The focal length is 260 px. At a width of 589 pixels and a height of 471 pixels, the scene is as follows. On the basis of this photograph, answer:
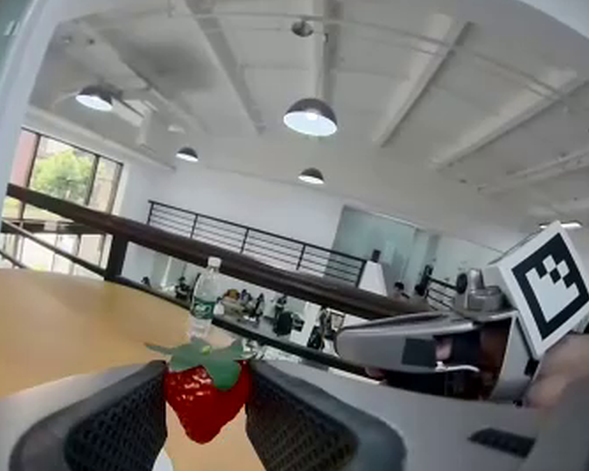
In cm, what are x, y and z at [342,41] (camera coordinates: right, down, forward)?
(80.3, -256.5, 325.9)

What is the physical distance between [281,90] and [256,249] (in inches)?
136.00

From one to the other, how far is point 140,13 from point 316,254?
5624 millimetres

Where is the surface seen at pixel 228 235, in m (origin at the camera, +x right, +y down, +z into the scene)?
(-1.532, 0.001, 6.147)

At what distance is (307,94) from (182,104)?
8.539 feet

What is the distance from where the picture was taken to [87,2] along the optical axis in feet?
2.978

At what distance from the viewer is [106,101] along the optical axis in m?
2.658

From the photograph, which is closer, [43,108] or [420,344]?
[420,344]

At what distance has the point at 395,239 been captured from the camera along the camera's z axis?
6576mm

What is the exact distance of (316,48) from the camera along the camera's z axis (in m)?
3.217

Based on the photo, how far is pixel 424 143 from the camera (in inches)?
225.40

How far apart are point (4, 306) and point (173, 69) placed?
4.829 meters

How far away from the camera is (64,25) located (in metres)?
2.130

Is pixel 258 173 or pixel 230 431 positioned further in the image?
pixel 258 173

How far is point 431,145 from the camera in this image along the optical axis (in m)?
5.740

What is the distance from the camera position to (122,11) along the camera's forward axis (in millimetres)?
2313

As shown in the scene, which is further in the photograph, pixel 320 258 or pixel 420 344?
pixel 320 258

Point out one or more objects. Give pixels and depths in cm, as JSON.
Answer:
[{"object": "strawberry", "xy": [207, 394], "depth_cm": 8.2}]
